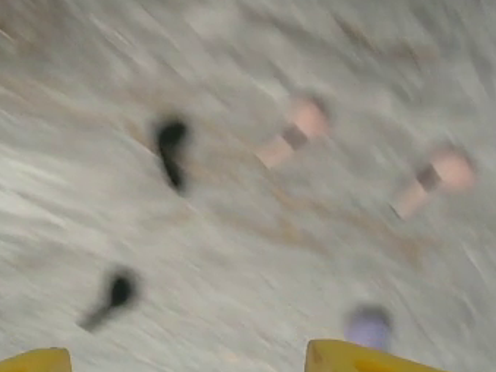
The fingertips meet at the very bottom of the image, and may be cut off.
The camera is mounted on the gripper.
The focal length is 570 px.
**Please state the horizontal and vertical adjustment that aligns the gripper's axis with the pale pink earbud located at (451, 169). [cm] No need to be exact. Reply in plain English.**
It's 11 centimetres right and 3 centimetres down in the gripper's frame.

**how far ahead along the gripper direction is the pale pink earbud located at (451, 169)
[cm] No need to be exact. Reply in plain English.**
Around 13 centimetres to go.

